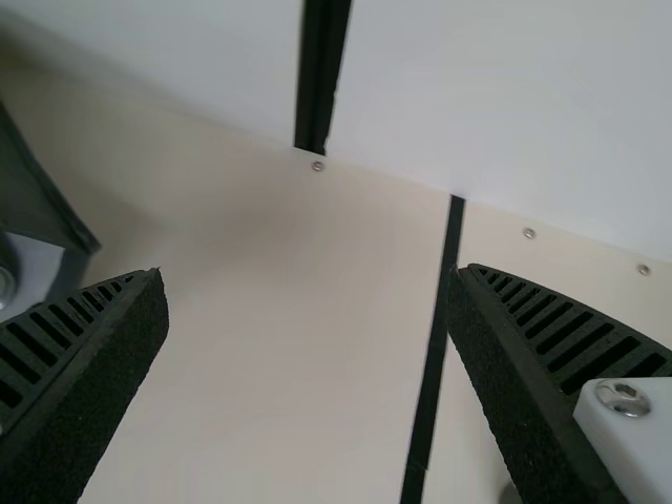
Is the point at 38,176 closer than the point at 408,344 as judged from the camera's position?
Yes

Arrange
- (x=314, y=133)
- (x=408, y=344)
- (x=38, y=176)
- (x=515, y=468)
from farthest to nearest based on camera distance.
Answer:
(x=314, y=133), (x=408, y=344), (x=38, y=176), (x=515, y=468)

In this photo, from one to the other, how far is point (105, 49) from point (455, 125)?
37.7cm

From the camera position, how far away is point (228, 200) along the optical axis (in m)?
0.440

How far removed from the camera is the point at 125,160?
1.460 ft

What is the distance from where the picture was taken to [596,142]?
0.378 metres

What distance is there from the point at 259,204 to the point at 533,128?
0.281m

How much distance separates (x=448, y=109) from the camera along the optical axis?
15.36 inches

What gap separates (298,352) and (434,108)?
0.859 ft

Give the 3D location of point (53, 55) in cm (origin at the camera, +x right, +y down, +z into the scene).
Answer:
(-32.3, -22.3, 46.4)

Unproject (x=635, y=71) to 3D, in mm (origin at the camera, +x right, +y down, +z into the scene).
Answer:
(232, -139, 317)

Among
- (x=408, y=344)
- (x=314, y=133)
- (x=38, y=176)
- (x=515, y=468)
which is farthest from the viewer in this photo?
(x=314, y=133)

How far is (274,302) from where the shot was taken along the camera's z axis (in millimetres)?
393

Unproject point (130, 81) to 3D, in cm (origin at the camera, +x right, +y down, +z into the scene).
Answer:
(-23.5, -19.3, 46.5)

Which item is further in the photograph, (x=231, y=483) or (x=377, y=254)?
(x=377, y=254)

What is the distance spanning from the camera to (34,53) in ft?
1.542

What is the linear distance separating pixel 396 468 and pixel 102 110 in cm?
48.8

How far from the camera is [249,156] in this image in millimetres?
470

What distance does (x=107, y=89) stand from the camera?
487 millimetres

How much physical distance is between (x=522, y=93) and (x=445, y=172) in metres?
0.121

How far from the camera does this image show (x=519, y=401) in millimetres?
73

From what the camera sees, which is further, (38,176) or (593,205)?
(593,205)

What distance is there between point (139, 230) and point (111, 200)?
1.89 inches
